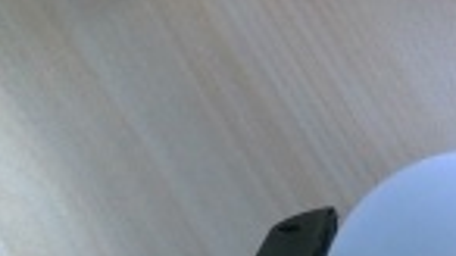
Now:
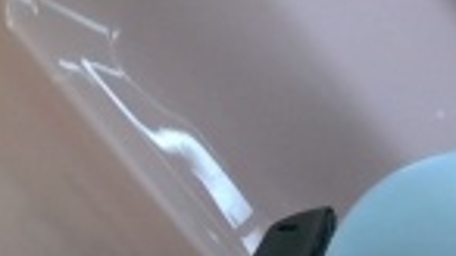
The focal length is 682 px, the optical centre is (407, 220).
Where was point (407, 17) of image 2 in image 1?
out of view
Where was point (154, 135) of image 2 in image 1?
out of view
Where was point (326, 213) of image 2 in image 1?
on the gripper
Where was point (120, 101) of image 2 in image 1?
out of view
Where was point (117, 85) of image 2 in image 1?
out of view
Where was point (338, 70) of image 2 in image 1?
out of view
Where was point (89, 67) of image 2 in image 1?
out of view
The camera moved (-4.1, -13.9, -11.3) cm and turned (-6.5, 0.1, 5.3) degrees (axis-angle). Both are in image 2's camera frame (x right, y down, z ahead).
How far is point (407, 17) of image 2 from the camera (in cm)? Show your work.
Match in image 1: out of view, so can't triangulate
Depth ≈ 23.1 cm
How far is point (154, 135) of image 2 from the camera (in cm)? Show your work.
Match in image 1: out of view, so can't triangulate
Depth ≈ 24.1 cm
